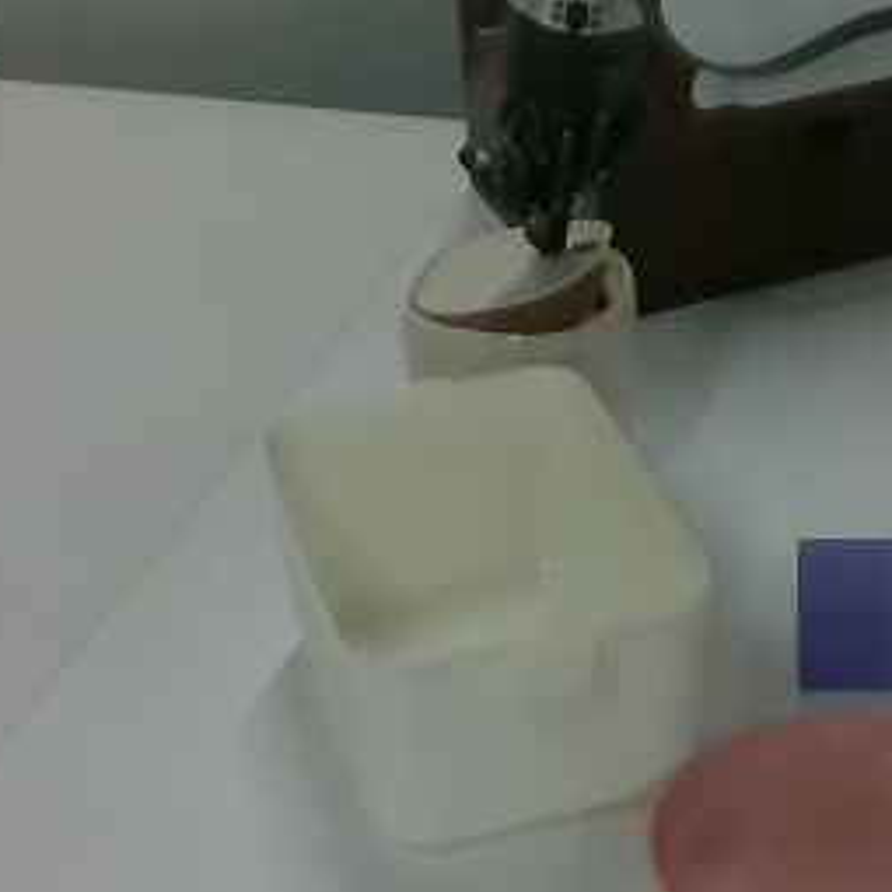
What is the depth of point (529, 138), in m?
1.145
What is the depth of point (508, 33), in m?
1.112
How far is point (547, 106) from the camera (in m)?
1.120
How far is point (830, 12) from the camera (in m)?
0.927
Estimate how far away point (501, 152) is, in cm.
114.9
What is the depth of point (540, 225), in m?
1.218
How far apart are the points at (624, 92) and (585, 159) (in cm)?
6.4
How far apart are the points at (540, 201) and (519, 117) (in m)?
0.075
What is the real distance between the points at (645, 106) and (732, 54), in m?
0.246
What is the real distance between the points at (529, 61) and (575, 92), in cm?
2.9
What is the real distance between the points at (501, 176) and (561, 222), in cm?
8.0
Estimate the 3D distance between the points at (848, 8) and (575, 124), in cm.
25.8
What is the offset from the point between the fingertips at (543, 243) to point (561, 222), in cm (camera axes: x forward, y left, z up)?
-2.4, -0.9, 0.8
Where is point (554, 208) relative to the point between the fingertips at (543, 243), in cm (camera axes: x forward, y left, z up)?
-4.4, -0.4, 1.2
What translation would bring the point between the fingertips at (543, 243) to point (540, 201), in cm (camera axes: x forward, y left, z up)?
-4.6, 0.4, 1.6
